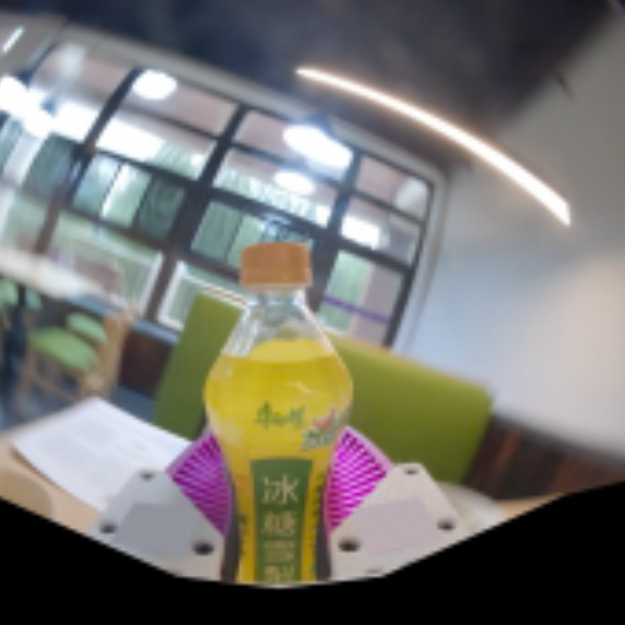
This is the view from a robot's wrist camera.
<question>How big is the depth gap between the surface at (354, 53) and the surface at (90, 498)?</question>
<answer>The surface at (354, 53) is more remote from the camera than the surface at (90, 498) by 174 cm.</answer>
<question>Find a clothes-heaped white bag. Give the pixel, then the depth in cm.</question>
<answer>This image doesn't seem to have a clothes-heaped white bag in it.</answer>
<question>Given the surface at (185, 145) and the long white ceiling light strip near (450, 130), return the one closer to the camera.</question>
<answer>Between the surface at (185, 145) and the long white ceiling light strip near (450, 130), the one that comes first in depth is the long white ceiling light strip near (450, 130).</answer>
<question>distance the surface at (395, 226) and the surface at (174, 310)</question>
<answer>Measured point to point, the surface at (395, 226) and the surface at (174, 310) are 234 cm apart.</answer>
